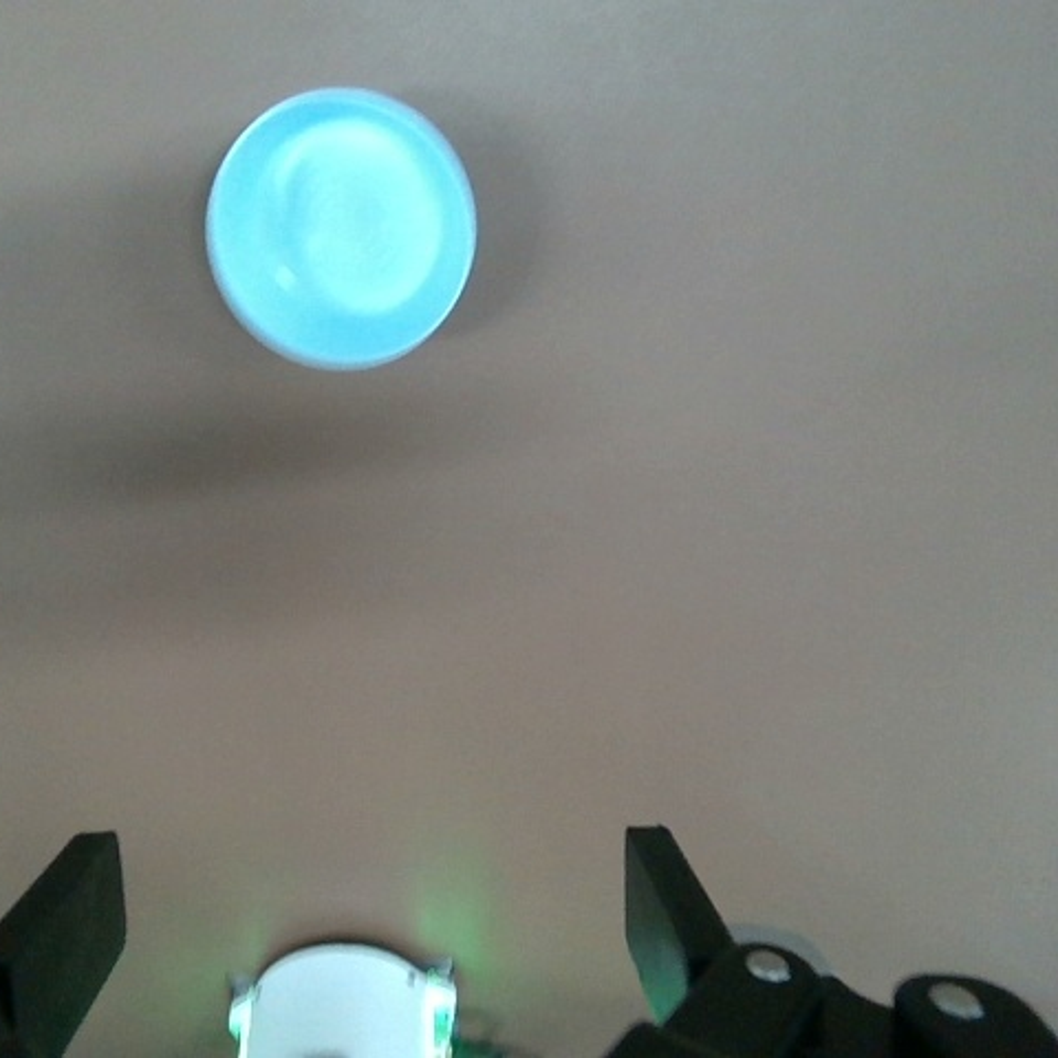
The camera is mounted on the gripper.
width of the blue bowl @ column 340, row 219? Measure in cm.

12.4 cm

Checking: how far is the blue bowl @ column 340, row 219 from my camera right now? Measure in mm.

421 mm

